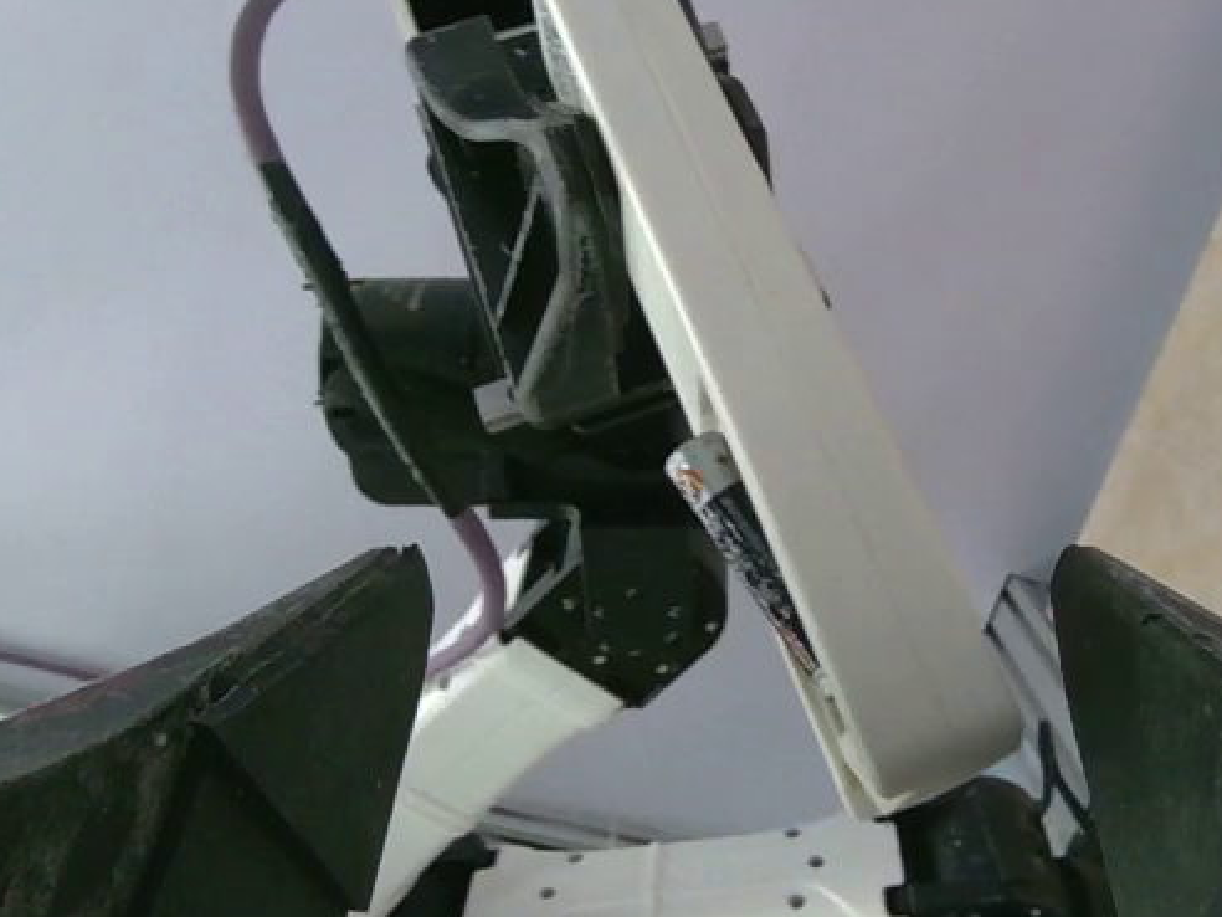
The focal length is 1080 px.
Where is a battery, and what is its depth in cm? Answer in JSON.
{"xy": [699, 465], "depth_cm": 15.5}
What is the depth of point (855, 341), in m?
0.72
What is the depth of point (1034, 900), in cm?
43.6
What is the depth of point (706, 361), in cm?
14.1
